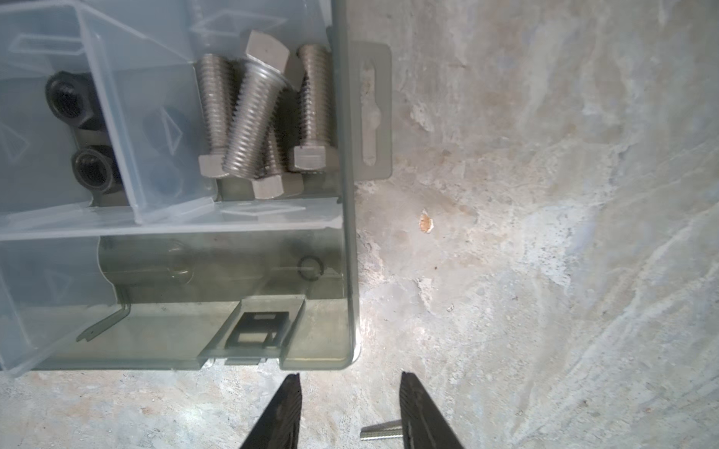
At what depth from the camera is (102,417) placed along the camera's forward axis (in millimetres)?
182

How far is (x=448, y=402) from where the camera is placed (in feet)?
0.57

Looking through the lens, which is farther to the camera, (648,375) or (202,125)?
(648,375)

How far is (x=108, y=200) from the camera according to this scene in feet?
0.46

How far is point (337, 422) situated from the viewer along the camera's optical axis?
0.589 ft

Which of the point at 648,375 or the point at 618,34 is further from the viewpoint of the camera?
the point at 648,375

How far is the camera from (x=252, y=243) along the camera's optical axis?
5.84 inches

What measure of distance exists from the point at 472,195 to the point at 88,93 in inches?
7.71

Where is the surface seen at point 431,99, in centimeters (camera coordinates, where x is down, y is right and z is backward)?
(-5.7, 3.5, -13.2)

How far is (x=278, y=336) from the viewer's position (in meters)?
0.12

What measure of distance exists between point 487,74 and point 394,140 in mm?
51

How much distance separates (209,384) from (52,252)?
0.12 meters

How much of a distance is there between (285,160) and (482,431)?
0.714ft

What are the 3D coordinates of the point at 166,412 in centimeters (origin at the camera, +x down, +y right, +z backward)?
(13.3, -14.6, -18.0)

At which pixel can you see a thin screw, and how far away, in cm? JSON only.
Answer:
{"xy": [380, 432], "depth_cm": 18.0}

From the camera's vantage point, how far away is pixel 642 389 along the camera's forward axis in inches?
6.71

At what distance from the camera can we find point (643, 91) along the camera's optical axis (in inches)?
5.18
